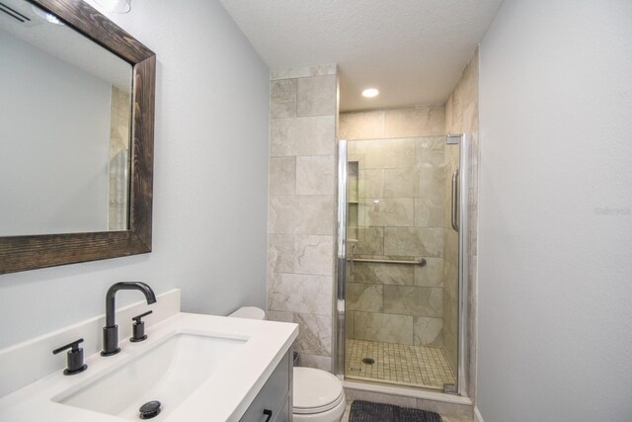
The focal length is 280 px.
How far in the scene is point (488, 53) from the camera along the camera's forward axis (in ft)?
5.41

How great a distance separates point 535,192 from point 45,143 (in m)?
1.66

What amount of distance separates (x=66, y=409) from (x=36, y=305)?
0.96 ft

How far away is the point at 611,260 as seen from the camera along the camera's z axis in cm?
75

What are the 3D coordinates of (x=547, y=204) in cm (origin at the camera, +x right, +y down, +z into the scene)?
(87, -3, 104)

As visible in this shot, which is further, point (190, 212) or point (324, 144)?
point (324, 144)

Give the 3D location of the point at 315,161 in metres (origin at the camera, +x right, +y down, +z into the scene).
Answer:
(0.00, -0.37, 2.09)

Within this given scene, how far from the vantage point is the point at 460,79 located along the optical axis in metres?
2.24

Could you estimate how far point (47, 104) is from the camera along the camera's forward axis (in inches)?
29.3

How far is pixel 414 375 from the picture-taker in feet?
6.98

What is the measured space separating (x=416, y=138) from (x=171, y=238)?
1866 mm

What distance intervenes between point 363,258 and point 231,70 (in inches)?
65.4

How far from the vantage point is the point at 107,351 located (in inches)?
32.4

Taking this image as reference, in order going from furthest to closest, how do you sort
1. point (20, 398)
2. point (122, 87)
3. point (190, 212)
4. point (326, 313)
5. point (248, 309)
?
point (326, 313)
point (248, 309)
point (190, 212)
point (122, 87)
point (20, 398)

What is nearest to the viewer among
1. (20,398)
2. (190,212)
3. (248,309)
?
(20,398)

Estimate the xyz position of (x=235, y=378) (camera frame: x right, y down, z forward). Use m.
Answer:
(-0.20, 0.42, 0.70)

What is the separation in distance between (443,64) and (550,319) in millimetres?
1827

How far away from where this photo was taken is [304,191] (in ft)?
6.90

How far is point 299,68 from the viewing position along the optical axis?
2127 millimetres

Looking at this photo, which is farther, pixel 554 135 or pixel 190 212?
pixel 190 212

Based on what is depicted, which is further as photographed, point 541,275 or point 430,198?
point 430,198

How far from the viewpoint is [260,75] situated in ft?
6.61

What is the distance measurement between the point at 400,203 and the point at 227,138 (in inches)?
55.1
